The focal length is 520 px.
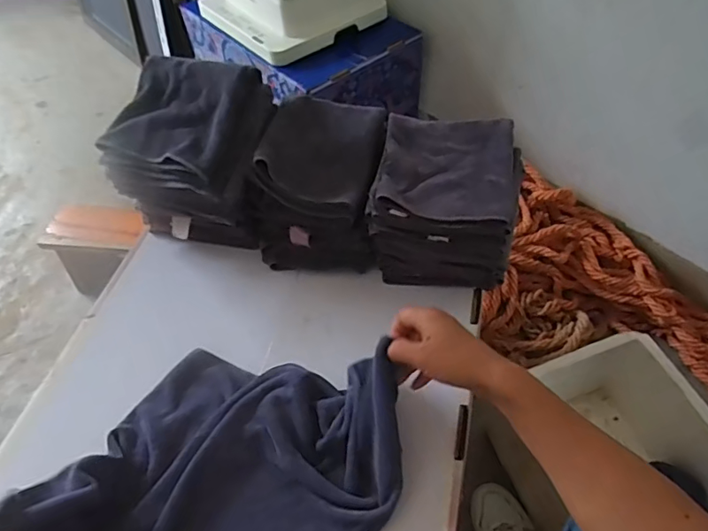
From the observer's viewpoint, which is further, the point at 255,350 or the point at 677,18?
the point at 677,18

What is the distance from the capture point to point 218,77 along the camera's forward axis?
25.94 inches

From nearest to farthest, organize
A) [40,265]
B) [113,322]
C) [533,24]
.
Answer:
[113,322] → [533,24] → [40,265]

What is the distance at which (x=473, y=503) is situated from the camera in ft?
2.85

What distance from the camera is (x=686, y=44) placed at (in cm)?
85.3

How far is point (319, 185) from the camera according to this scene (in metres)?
0.63

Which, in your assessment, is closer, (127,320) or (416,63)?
(127,320)

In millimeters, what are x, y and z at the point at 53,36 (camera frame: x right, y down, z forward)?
(-1185, -906, 2122)

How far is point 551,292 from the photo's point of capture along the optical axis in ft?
3.44

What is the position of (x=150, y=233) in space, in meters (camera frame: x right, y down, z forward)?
(-0.300, -0.048, 0.788)

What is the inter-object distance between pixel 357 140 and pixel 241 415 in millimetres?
365

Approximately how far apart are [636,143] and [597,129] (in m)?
0.10

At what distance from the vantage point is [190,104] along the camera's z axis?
0.66 m

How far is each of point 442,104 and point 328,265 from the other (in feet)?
2.68

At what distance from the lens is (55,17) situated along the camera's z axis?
223.2cm

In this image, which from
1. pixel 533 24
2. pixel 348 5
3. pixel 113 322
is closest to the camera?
pixel 113 322

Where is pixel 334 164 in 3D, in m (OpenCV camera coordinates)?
(-0.024, -0.127, 0.652)

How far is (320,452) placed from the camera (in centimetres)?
55.0

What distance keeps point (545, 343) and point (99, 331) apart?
775 mm

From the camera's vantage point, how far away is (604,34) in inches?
38.68

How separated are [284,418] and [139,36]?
67.57 inches

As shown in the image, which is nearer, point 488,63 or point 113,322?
point 113,322

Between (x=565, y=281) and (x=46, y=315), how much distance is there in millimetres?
1155
